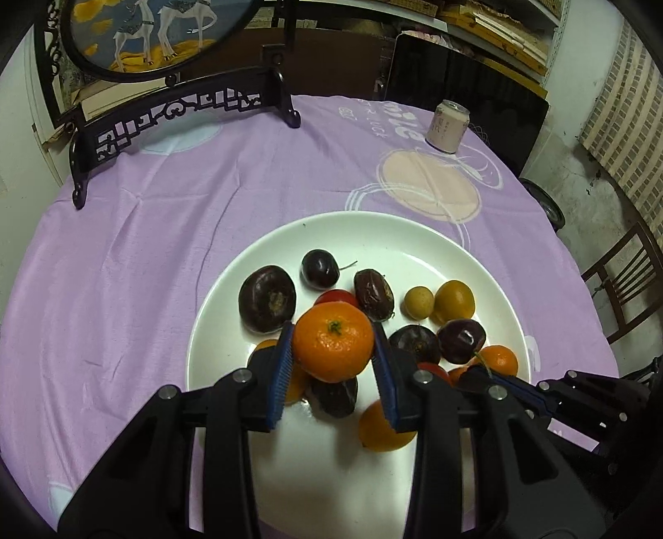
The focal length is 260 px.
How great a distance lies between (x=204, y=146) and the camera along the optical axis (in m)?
0.322

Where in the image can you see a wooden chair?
[626, 282]

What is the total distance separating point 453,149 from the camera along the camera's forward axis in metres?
0.399

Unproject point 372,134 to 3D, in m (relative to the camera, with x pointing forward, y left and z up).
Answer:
(0.392, -0.069, 0.219)

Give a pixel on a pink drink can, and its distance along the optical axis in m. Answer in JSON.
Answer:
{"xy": [447, 126], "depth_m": 0.364}

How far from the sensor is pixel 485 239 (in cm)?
27.6

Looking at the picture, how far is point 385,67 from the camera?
82.0 centimetres

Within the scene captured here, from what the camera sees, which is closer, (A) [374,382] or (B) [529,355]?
(A) [374,382]

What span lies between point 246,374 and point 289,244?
13.1cm

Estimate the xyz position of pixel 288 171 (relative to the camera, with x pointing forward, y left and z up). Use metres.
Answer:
(0.298, 0.053, 0.112)

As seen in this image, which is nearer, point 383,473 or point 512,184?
point 383,473

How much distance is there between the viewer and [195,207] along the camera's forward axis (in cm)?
24.3

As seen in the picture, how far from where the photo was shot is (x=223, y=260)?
0.208 metres

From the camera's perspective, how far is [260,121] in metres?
0.378

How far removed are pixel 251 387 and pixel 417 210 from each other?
27.1 centimetres

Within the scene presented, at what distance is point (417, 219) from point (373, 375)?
0.184m

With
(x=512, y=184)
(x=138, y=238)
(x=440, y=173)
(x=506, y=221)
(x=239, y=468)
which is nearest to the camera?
(x=239, y=468)

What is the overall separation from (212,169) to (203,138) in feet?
0.343

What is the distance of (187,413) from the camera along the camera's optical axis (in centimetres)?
6.0

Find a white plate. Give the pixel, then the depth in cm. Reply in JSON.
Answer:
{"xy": [414, 249], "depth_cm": 22.4}
